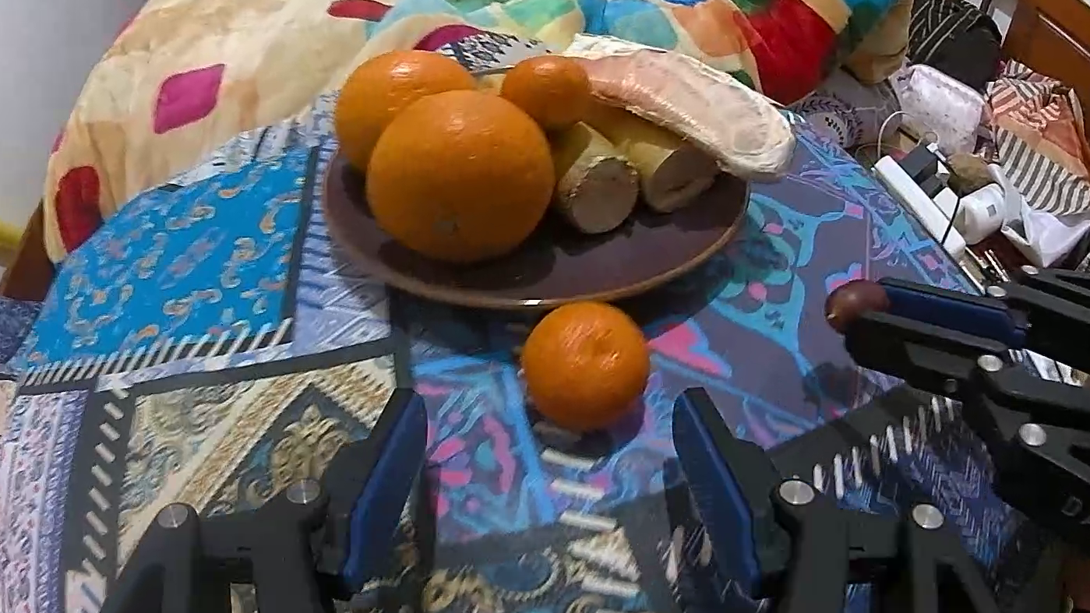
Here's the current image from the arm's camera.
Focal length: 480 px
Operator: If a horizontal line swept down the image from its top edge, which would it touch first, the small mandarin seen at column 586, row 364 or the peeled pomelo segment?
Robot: the peeled pomelo segment
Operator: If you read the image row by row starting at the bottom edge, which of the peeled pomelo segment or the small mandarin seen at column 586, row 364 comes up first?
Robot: the small mandarin
